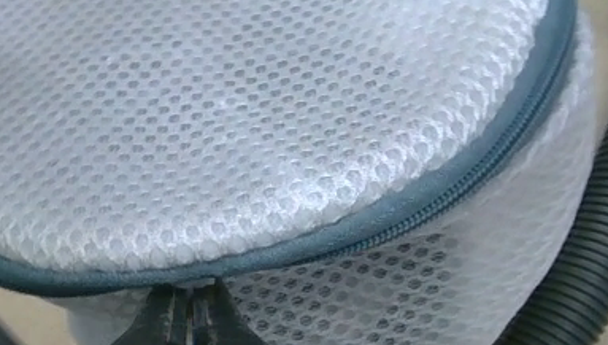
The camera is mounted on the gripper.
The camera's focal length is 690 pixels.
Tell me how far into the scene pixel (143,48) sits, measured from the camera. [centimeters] 15.3
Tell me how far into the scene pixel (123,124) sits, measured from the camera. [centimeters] 14.0
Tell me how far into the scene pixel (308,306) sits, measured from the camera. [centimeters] 13.6
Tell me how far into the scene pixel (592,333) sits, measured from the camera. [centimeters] 23.3
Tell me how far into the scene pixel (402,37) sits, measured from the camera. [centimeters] 14.9
